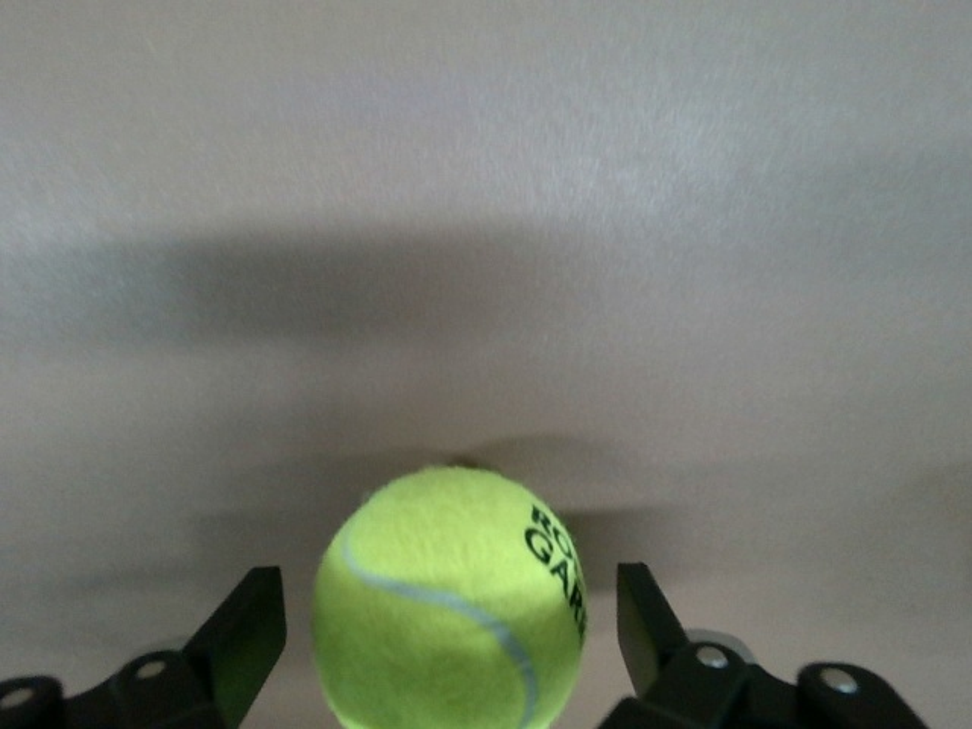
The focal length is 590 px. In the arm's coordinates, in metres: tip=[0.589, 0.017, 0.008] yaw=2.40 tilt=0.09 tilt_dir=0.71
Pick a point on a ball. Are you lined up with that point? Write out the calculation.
Ball: at (453, 600)
Spot straight below the gripper: (450, 580)
Offset right in the picture ≈ 0.004 m
Offset up in the picture ≈ 0.022 m, ignoring height (the point only appears below the landing spot because of the viewpoint)
Picture right, in the arm's axes = (cos(yaw), sin(yaw)) = (cos(2.40), sin(2.40)) = (-0.737, 0.675)
Picture up, in the arm's axes = (-sin(yaw), cos(yaw)) = (-0.675, -0.737)
Move = offset right × picture right + offset up × picture up = 0.004 × (-0.737, 0.675) + 0.022 × (-0.675, -0.737) = (-0.018, -0.014) m
New position = tip + move = (0.589, 0.017) + (-0.018, -0.014) = (0.571, 0.003) m
Distance to move = √((-0.018)² + (-0.014)²) = 0.023 m
Lined up (within 0.02 m)? 0.023 ≥ 0.02, so no
